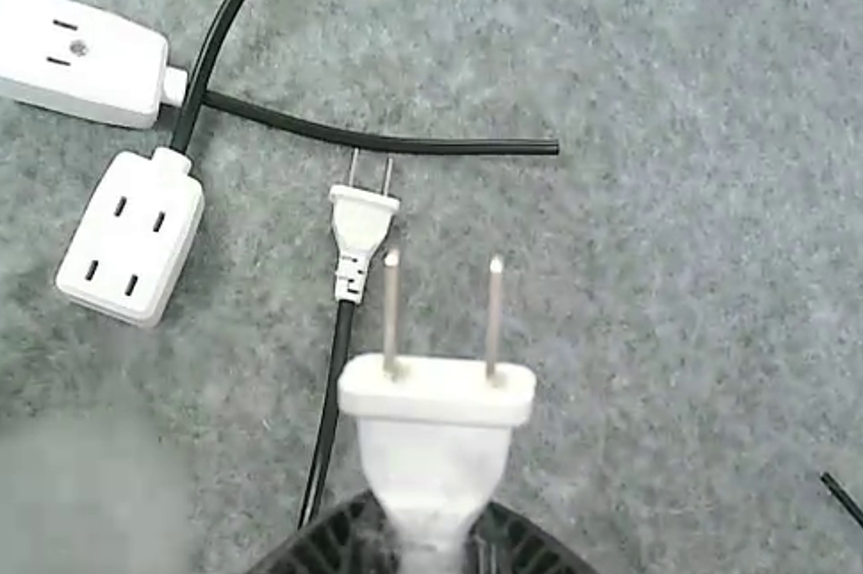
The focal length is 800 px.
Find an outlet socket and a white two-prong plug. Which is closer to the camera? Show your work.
Outlet socket: at (127, 237), depth ~ 24.7 cm
White two-prong plug: at (432, 416), depth ~ 11.4 cm
Comparison: 11.4 < 24.7
Closer to the camera: white two-prong plug
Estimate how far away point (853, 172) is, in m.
0.34
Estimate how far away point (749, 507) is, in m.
0.32
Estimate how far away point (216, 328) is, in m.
0.27
